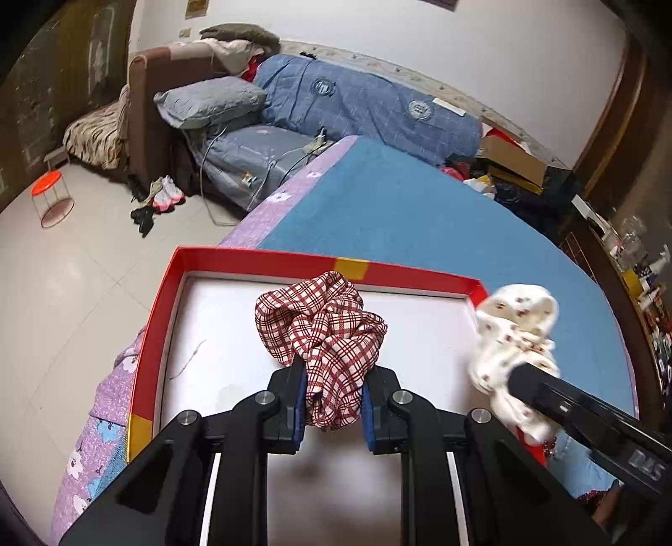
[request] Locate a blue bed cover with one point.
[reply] column 420, row 219
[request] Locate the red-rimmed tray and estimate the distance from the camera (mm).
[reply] column 269, row 256, 175 mm
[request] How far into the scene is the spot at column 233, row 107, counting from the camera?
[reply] 1082 mm
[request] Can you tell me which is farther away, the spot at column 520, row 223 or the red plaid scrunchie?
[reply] the spot at column 520, row 223
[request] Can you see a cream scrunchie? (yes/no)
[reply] yes
